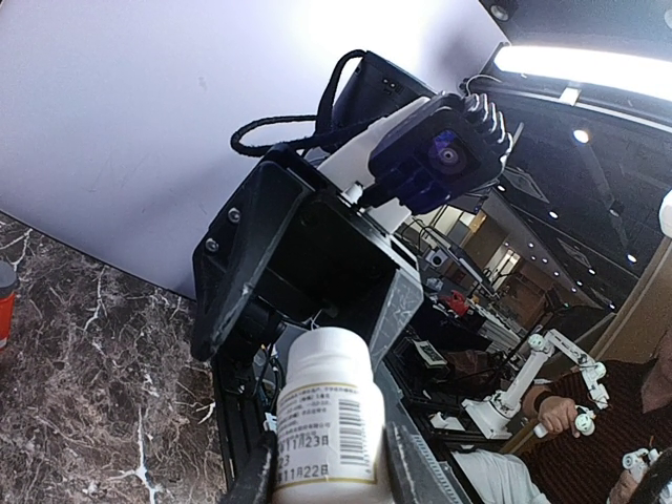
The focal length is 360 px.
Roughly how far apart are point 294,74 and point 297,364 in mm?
663

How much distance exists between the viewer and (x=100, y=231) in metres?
0.656

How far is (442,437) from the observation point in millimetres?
781

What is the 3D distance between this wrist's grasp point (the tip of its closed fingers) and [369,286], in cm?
9.5

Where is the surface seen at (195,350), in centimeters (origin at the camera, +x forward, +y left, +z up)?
(10.8, 4.3, -3.1)

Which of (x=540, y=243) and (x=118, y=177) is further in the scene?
(x=540, y=243)

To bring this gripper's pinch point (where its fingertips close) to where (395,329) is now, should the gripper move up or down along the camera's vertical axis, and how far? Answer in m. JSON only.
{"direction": "up", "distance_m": 0.021}

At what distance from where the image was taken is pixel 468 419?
939 mm

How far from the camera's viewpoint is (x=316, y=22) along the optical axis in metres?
0.606

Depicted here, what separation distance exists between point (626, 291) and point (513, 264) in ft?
6.138

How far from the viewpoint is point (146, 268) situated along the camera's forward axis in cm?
72.6

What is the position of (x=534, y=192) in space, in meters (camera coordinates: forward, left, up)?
(4.677, -3.070, 0.899)

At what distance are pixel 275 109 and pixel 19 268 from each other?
1.821ft

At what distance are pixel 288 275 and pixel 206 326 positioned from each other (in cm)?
7.6

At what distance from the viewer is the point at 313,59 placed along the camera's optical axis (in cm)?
64.0

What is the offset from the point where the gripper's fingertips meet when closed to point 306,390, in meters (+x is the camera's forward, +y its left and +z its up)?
(0.002, 0.008, 0.017)

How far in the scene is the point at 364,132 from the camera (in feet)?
0.527

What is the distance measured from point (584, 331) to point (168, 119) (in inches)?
107.11

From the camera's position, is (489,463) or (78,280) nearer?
(78,280)

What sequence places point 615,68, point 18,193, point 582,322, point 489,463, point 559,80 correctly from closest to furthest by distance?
point 615,68 → point 559,80 → point 18,193 → point 489,463 → point 582,322

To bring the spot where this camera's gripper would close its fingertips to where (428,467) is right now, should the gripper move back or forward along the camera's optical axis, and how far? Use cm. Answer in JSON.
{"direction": "back", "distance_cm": 2.3}

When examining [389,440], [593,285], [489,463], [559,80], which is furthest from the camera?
[593,285]

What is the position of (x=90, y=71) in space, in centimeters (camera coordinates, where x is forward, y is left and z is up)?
(51.6, 44.5, 34.1)

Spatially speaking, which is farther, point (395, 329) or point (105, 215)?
point (105, 215)

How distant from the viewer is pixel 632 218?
3.136 metres

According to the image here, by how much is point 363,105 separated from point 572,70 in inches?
19.96

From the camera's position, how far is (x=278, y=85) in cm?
64.6
